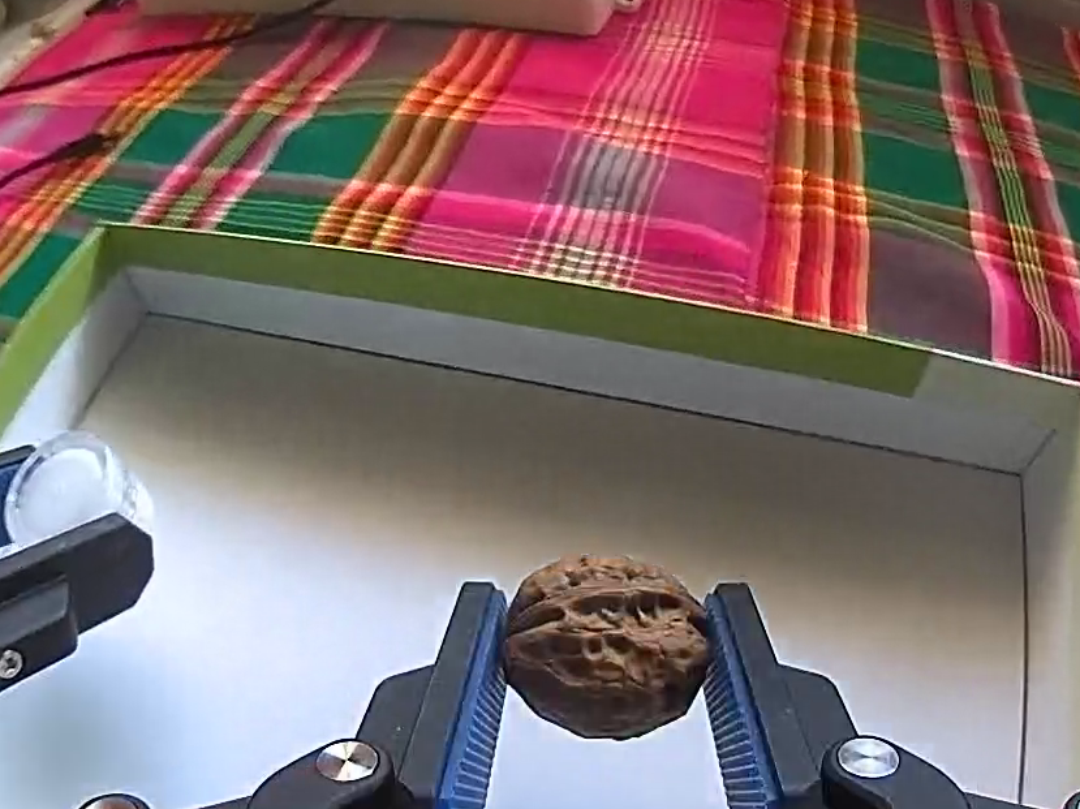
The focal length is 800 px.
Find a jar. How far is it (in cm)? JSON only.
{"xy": [76, 485], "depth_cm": 12.6}
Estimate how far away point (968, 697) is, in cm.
14.1
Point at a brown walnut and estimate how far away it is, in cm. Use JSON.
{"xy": [610, 648], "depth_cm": 10.3}
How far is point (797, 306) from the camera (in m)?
0.205
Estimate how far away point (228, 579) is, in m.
0.157
